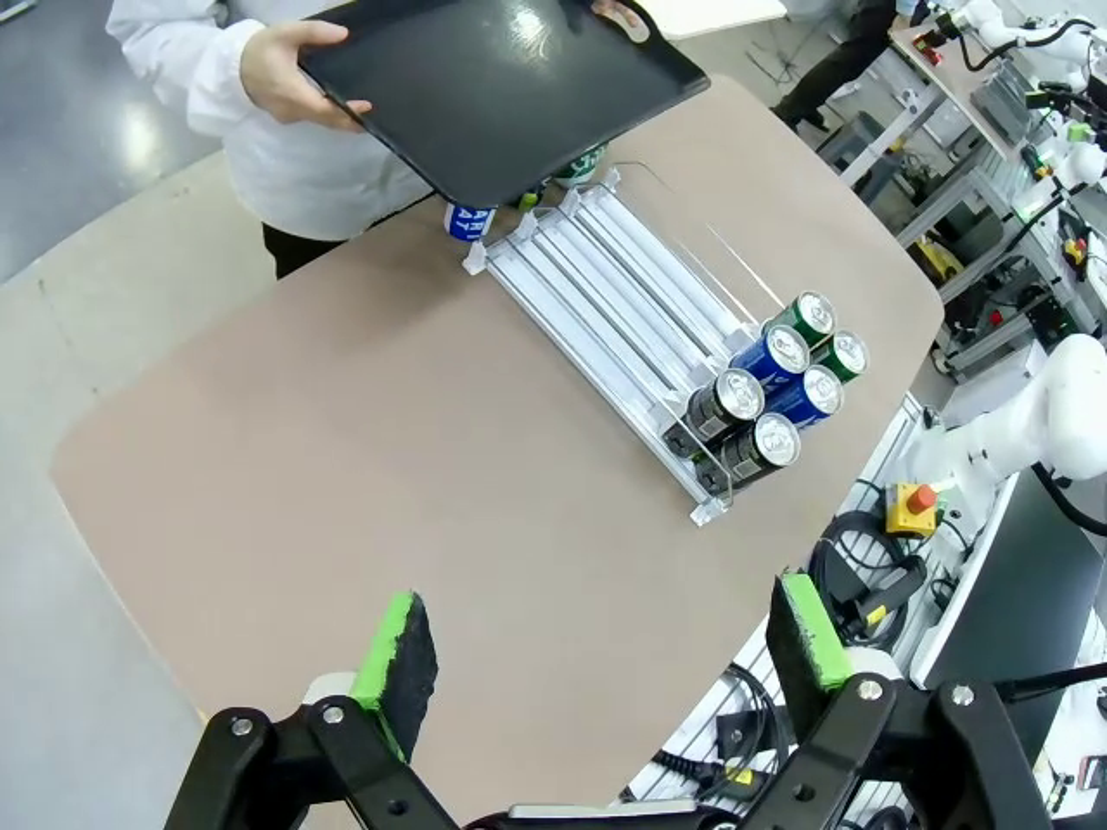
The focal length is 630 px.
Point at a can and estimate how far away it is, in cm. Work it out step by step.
Location: (729, 405)
Endpoints: (696, 390), (726, 432)
Size in pixels = sqrt((726 - 696)^2 + (432 - 390)^2) = 52 px
Physical size: about 4.9 cm
Distance from the camera = focal length * physical size / size in pixels = 630 * 4.9 / 52 = 59.4 cm
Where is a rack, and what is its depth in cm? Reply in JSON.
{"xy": [625, 298], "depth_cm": 70.7}
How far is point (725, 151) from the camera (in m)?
0.889
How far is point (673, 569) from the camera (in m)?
0.614
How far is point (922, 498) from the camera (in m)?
0.828
